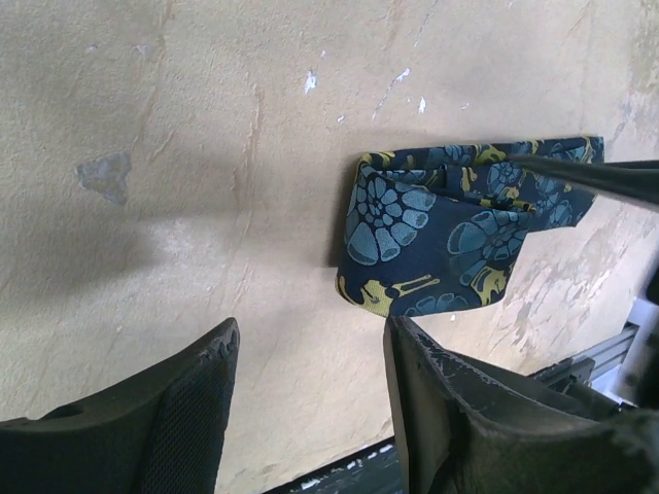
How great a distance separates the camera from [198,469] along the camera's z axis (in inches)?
4.04

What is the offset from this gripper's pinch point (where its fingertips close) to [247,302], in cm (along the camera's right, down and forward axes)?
(-3.4, -0.2, 5.2)

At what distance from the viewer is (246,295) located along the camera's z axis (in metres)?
0.198

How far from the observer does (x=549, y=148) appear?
31.2 cm

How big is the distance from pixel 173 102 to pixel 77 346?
9.2 cm

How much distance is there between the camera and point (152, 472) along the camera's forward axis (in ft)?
0.256

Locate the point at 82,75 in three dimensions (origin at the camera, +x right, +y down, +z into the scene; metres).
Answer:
(-0.072, -0.050, 0.132)

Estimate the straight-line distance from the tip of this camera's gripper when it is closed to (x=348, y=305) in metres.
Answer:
0.098

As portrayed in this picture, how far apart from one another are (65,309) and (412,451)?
0.400ft

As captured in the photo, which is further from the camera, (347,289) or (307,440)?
(307,440)

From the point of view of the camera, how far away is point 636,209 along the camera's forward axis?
0.513 m

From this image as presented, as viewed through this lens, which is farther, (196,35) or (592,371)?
(592,371)

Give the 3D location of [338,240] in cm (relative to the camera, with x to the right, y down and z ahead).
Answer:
(0.5, -0.3, 22.1)

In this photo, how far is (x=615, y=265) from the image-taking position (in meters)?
0.537

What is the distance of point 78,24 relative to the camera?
12.7 centimetres

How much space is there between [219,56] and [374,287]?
10.9 centimetres

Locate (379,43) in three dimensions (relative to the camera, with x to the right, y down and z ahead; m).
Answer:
(0.022, -0.089, 0.194)

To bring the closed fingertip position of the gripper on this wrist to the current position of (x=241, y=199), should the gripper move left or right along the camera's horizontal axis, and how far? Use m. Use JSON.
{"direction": "left", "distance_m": 0.032}

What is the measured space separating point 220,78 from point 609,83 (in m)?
0.336

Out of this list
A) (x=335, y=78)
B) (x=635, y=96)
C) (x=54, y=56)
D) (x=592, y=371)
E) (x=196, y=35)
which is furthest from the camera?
(x=592, y=371)

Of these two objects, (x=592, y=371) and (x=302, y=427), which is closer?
(x=302, y=427)

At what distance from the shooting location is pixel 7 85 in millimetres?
122

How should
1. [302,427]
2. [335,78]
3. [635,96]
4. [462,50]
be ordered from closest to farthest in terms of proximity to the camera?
[335,78]
[462,50]
[302,427]
[635,96]

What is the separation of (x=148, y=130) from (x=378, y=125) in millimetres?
105

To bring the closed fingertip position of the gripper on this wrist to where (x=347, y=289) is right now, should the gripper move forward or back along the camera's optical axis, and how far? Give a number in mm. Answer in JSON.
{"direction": "forward", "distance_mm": 55}

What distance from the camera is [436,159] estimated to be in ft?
0.768

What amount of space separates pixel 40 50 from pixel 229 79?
0.056 m
